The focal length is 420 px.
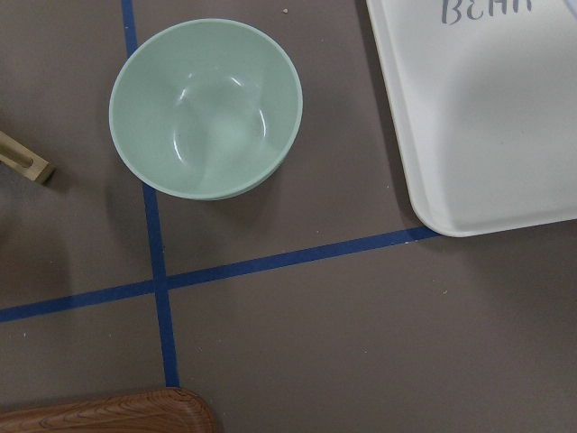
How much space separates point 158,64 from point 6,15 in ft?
0.615

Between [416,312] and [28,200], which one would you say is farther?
[28,200]

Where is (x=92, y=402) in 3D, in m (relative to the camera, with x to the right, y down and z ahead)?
(-0.140, 0.132, 0.298)

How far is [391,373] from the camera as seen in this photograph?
0.985 feet

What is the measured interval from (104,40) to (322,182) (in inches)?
9.13

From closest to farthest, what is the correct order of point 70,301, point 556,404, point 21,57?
point 556,404
point 70,301
point 21,57

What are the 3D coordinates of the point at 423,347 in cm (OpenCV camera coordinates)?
(9.7, 9.4, 30.2)

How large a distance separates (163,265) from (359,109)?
0.656 feet

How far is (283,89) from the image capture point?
30.4cm

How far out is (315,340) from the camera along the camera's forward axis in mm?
307

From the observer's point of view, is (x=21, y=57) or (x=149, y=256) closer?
(x=149, y=256)

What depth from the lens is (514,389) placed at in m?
0.293

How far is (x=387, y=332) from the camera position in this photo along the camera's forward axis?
0.306m

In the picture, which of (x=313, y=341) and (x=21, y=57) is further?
(x=21, y=57)

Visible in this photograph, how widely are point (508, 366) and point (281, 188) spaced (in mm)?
210

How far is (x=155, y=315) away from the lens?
317 mm

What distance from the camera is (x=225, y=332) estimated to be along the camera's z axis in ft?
1.023

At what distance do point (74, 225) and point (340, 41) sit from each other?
0.875 feet

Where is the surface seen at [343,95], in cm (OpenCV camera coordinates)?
(4.6, -10.1, 34.5)

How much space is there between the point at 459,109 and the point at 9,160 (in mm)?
356

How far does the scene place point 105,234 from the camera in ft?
1.089

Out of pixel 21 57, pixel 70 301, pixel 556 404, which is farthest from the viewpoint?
pixel 21 57

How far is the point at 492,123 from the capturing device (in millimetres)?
332
